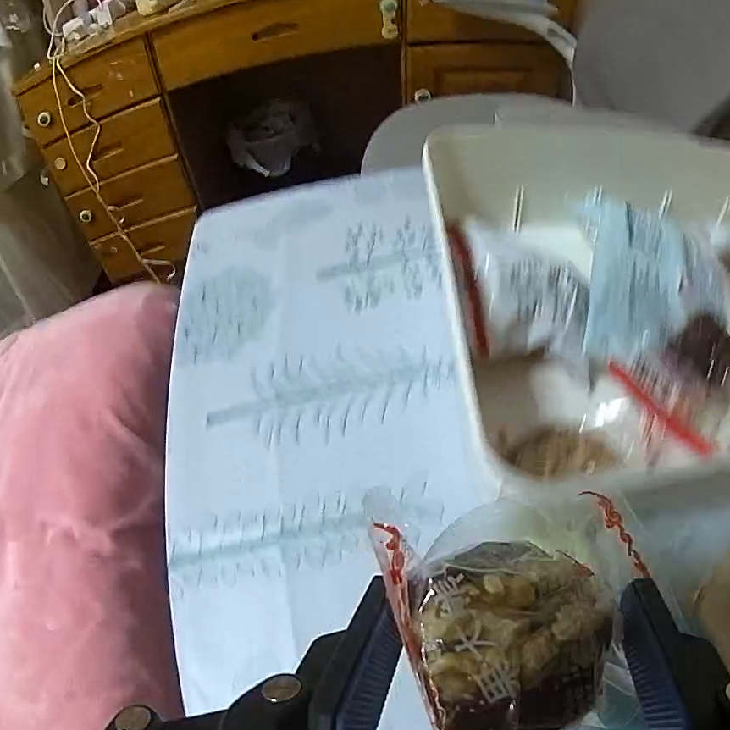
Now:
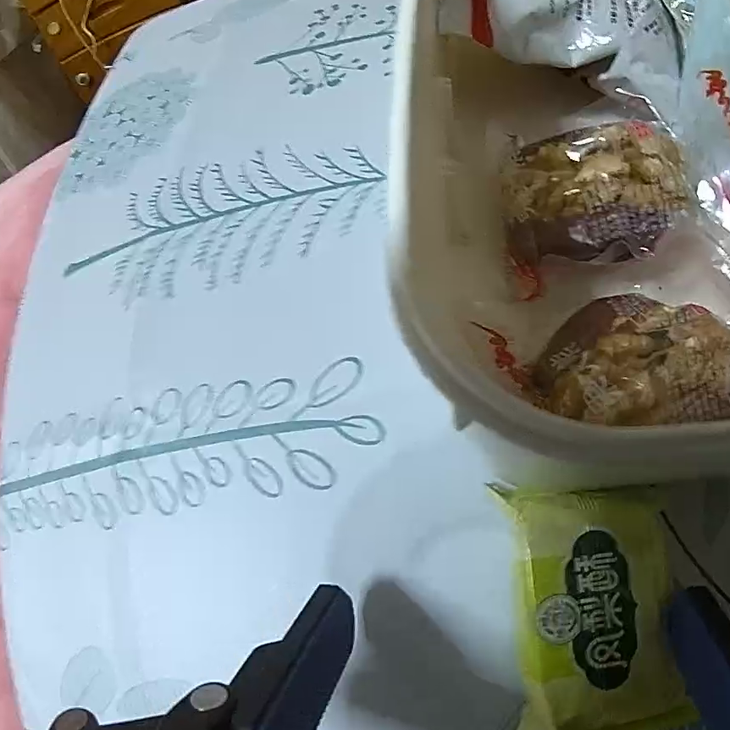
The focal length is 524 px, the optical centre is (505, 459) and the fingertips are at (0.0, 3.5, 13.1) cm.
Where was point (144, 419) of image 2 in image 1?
[296, 511]
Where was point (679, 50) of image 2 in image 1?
[586, 309]
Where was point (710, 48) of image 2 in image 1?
[605, 271]
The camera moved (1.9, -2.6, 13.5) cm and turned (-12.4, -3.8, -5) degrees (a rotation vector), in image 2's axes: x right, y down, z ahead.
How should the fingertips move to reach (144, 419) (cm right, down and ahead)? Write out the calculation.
In image 1: (296, 511)
Lens distortion: too large to triangulate
Depth ≈ 13.5 cm
Right of the camera ≈ -11.3 cm
Down from the camera ≈ -1.3 cm
Offset = (right, down, depth) − fingertips = (-11.3, -1.3, 13.5) − (0.0, 3.5, 13.1) = (-11.3, -4.8, 0.4) cm
Between the fingers? no
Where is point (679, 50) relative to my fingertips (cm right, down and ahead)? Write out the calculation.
In image 1: (586, 309)
Lens distortion: too large to triangulate
Depth ≈ 13.4 cm
Right of the camera ≈ 6.1 cm
Down from the camera ≈ -14.4 cm
Offset = (right, down, depth) − fingertips = (6.1, -14.4, 13.4) − (0.0, 3.5, 13.1) = (6.1, -17.9, 0.3) cm
Between the fingers? no
